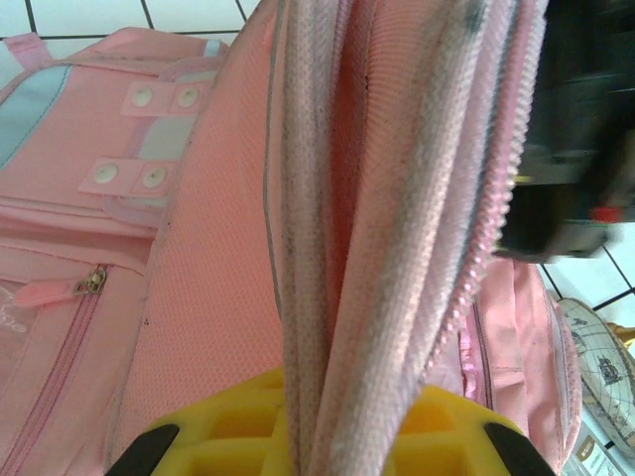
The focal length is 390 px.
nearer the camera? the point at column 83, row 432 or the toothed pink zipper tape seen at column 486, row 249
the toothed pink zipper tape seen at column 486, row 249
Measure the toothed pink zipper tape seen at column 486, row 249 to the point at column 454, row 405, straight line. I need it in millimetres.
approximately 31 millimetres
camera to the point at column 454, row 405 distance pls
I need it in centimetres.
approximately 6.9 centimetres
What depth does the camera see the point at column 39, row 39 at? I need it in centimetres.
approximately 34.5 centimetres
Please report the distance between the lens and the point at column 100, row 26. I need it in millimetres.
approximately 370 millimetres
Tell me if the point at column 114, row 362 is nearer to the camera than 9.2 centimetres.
no
